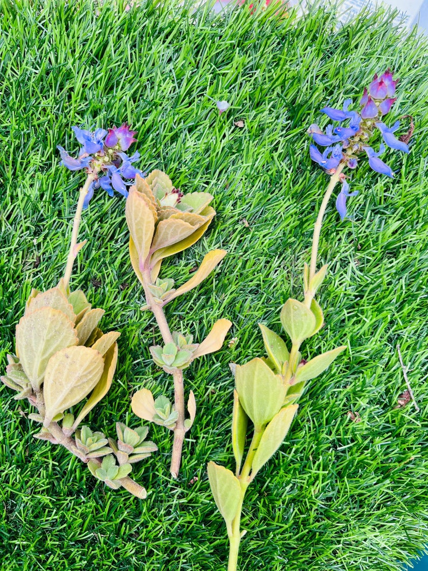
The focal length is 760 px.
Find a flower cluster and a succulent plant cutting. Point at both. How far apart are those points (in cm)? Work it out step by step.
Flower cluster: at (358, 134), depth ≈ 39.9 cm
Succulent plant cutting: at (149, 250), depth ≈ 38.7 cm
Difference across the image ≈ 12.4 cm
Depth difference = 39.9 - 38.7 = 1.2 cm
Distance = √(difference across the image² + depth difference²) = √(12.4² + 1.2²) = 12.5 cm
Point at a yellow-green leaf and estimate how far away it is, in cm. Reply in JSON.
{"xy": [101, 383], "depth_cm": 39.0}
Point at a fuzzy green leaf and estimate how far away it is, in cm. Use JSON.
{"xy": [239, 431], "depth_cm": 39.1}
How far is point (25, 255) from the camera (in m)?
0.416
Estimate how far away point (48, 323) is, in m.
0.366
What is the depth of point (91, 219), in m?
0.415
